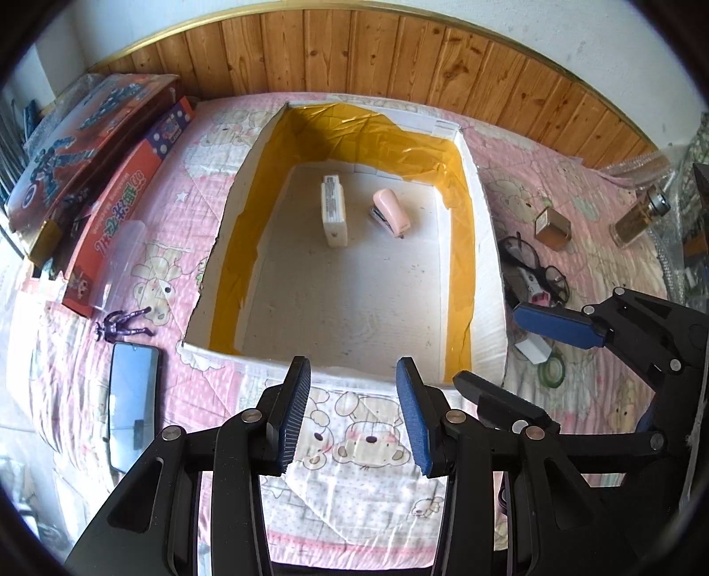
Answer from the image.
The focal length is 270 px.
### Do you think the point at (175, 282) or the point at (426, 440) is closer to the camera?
the point at (426, 440)

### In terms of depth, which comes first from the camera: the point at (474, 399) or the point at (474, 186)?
the point at (474, 399)

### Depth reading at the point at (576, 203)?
0.421 m

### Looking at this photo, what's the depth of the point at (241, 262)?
0.256 m

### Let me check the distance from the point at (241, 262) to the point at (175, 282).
0.126 m

